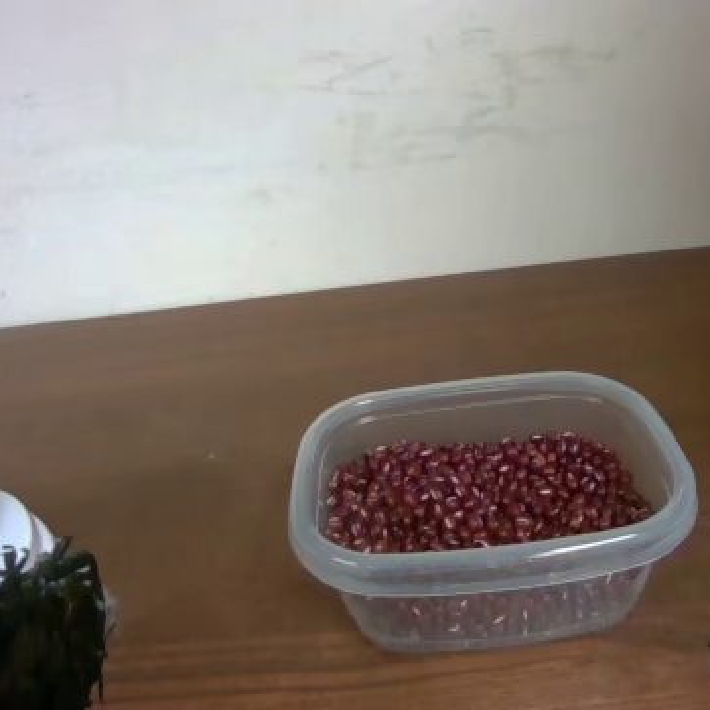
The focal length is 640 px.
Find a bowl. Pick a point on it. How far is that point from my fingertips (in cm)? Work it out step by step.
Where the fingertips would meet: pixel (417, 589), depth ≈ 9.5 cm
Bowl: pixel (531, 592), depth ≈ 24.3 cm
Forward = object depth − fingertip depth = 24.3 − 9.5 = 14.8 cm
Right of the fingertips ≈ 4.3 cm
Down from the fingertips ≈ 5.6 cm
Total distance = √(forward² + right² + down²) = √(14.8² + 4.3² + 5.6²) = 16.4 cm
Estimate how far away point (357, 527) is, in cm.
26.7
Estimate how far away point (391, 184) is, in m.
0.578
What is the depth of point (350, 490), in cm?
28.7
